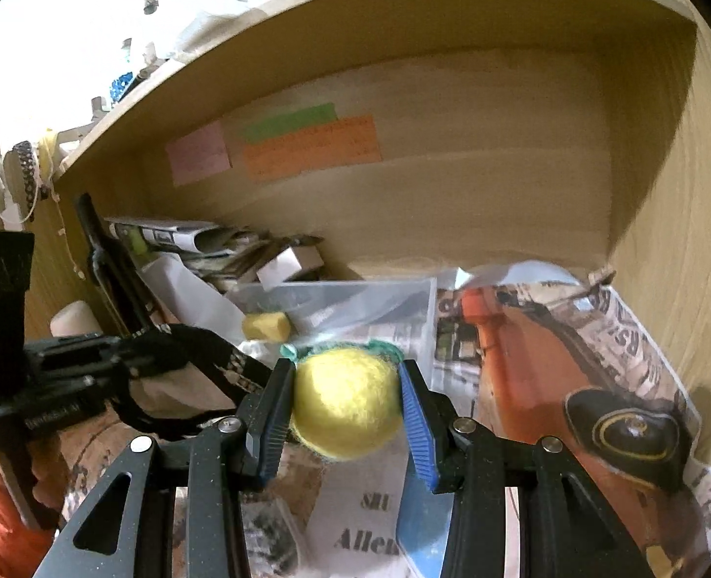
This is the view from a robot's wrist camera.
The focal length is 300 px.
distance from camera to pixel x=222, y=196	46 cm.
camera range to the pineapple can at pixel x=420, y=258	Not in the image.
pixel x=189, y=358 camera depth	14 cm.
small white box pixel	x=284, y=265
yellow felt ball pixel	x=345, y=401
